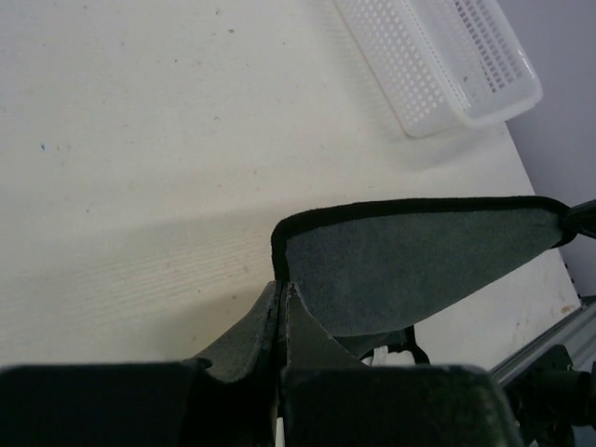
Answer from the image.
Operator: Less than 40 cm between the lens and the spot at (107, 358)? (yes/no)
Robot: Yes
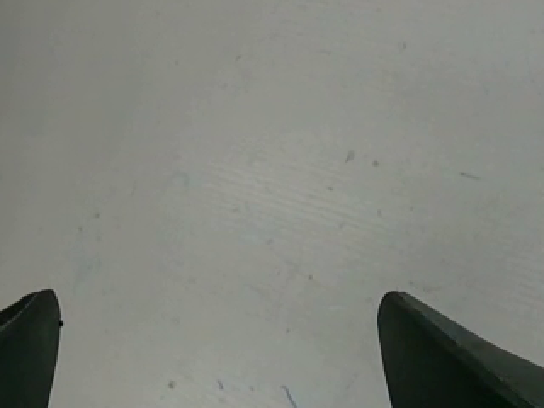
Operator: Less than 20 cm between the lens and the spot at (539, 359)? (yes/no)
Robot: No
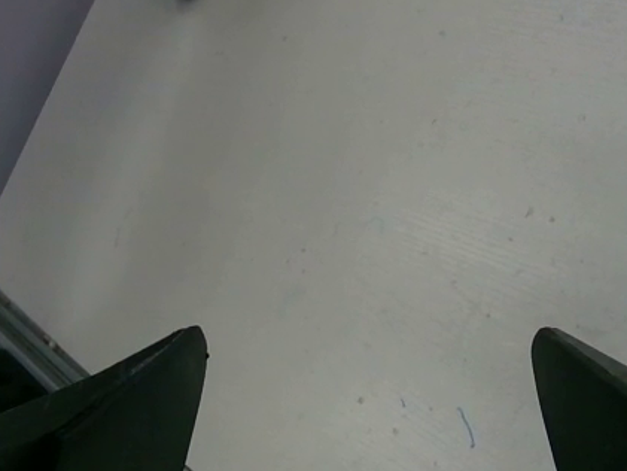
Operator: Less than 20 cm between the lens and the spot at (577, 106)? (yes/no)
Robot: No
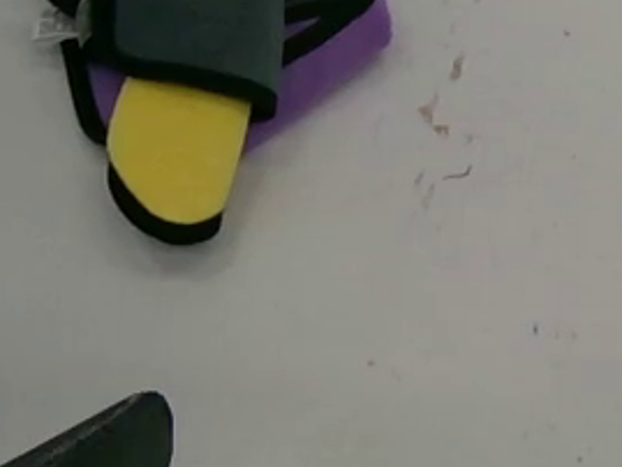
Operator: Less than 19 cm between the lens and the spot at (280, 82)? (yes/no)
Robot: No
